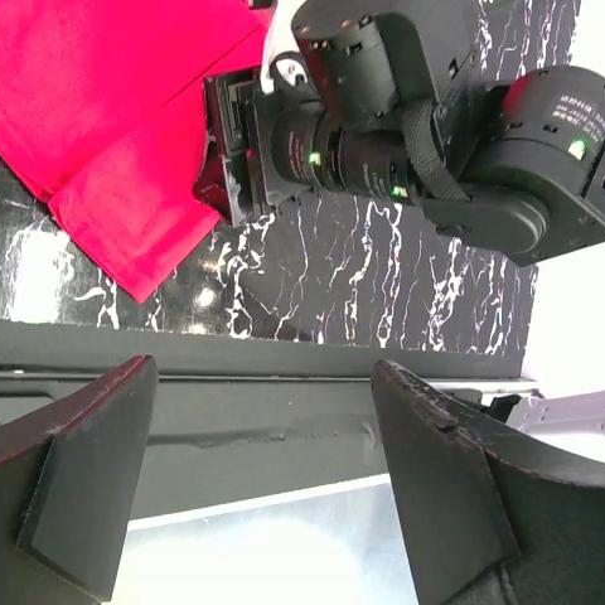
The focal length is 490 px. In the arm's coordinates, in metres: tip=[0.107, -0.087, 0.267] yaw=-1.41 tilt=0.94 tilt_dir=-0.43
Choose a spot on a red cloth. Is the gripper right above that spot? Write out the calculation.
Red cloth: at (82, 91)
Where the gripper would land: (46, 292)
Gap right in the picture ~ 0.028 m
Gap up in the picture ~ 0.144 m
Picture right, in the arm's axes = (cos(yaw), sin(yaw)) = (cos(-1.41), sin(-1.41)) = (0.160, -0.987)
Picture up, in the arm's axes = (-sin(yaw), cos(yaw)) = (0.987, 0.160)
Move = gap right * picture right + gap up * picture up = 0.028 * (0.160, -0.987) + 0.144 * (0.987, 0.160) = (0.147, -0.005) m
New position = tip + move = (0.107, -0.087) + (0.147, -0.005) = (0.254, -0.092) m
Length of the move = sqrt(0.147**2 + (-0.005)**2) = 0.147 m
Lined up (within 0.02 m)? 0.147 >= 0.02, so no
